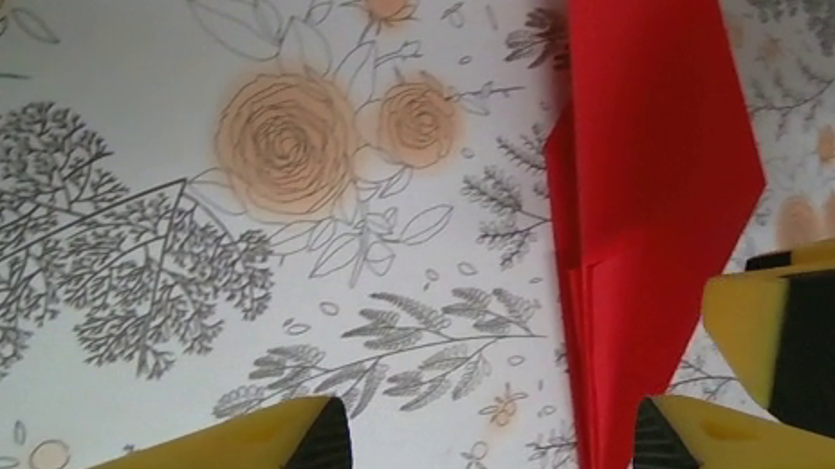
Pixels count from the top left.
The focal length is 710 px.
The sideways correction needed to align the end effector with the curled red sheet at (655, 165) is 0.061 m to the right.
In the gripper's forward direction, the gap from the tips to the curled red sheet at (655, 165) measures 0.159 m.
